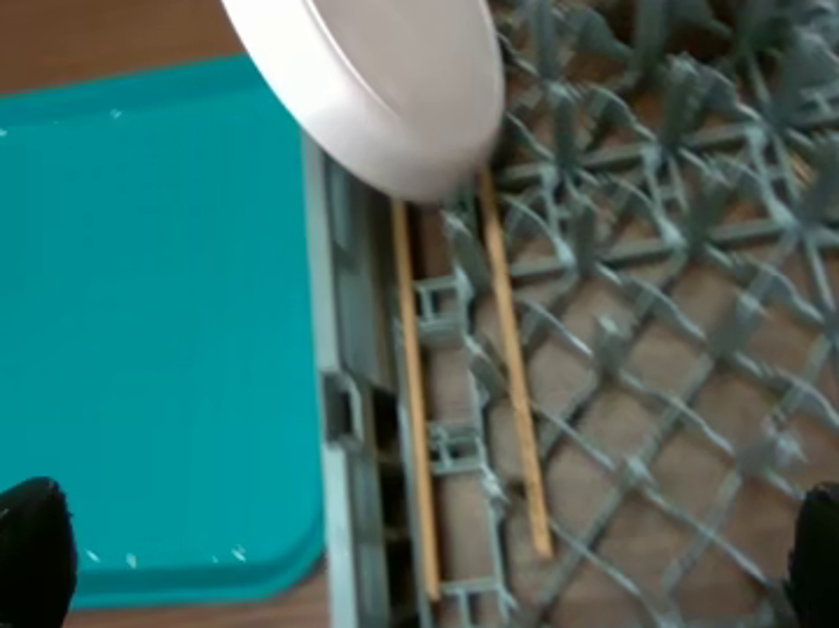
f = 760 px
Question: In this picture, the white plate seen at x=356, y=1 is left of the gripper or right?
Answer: Left, as far as I can tell.

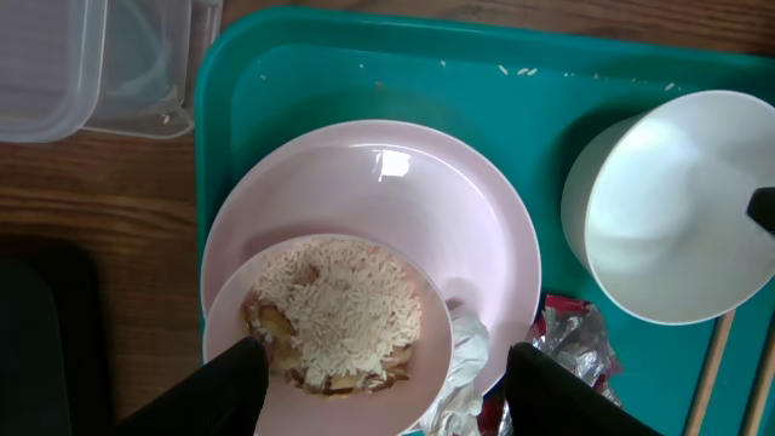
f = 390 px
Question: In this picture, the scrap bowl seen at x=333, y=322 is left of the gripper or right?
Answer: Left, as far as I can tell.

